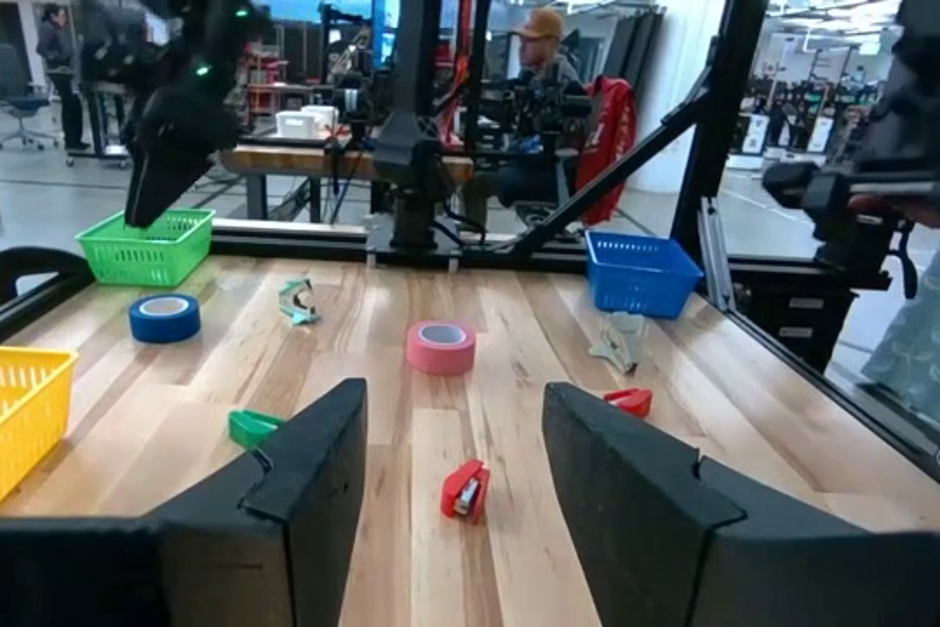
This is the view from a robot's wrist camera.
Operator: how far do I still have to push forward to be even with the pink tape
Measure in m.
Robot: 0.377
